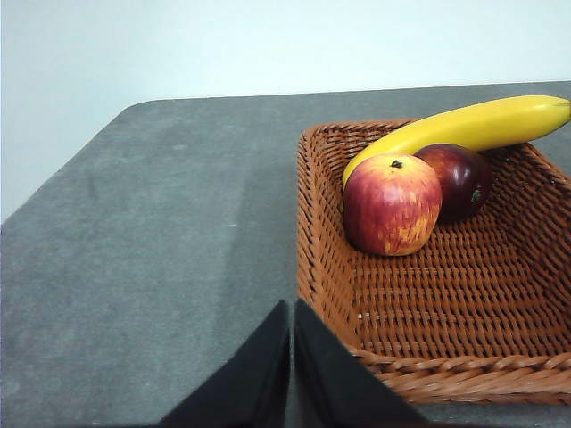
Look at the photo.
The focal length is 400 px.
The apple @ 391,193 lies at roughly 27 centimetres from the camera.
The apple @ 391,193 is approximately 7 centimetres in width.
The distance between the lens and the wicker basket is 26 centimetres.
